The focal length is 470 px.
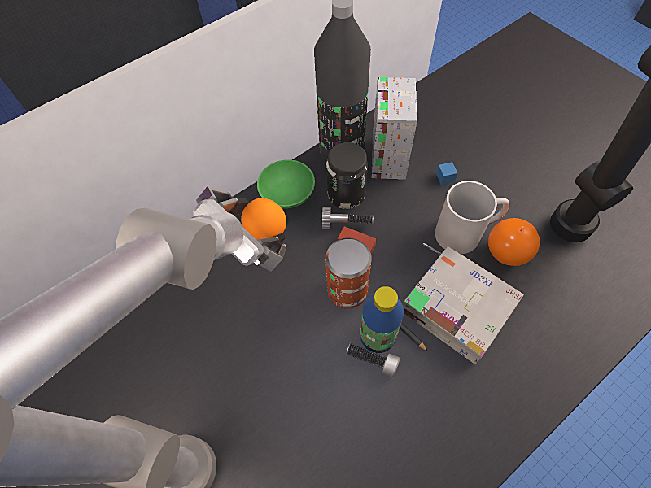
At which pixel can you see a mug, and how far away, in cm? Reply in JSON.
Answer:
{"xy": [470, 207], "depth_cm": 80.4}

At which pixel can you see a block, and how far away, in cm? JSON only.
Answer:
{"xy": [447, 173], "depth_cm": 85.6}

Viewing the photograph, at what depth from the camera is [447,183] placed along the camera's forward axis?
87.9 centimetres

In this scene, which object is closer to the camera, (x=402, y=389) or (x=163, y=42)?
(x=402, y=389)

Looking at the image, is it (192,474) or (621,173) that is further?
(621,173)

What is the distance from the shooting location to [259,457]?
655mm

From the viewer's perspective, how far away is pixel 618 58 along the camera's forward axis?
2.295m

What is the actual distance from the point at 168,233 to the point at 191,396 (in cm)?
37.3

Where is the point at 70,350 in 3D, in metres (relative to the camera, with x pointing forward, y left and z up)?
(0.304, 0.165, -0.069)

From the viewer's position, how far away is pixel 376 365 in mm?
699

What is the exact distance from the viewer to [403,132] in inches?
30.62

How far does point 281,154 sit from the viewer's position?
4.429 feet

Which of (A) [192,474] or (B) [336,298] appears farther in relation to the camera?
(B) [336,298]

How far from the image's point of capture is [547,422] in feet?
2.190

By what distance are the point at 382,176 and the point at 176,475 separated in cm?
59.1

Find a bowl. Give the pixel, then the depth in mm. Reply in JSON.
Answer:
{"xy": [286, 183], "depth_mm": 884}

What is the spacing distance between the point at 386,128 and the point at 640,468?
136.9 centimetres

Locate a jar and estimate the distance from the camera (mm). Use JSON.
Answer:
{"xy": [347, 175], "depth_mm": 769}

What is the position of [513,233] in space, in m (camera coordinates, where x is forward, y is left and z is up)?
(0.740, -0.297, 0.017)

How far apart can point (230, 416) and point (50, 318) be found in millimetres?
439

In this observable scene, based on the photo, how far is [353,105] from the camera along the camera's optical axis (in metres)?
0.771
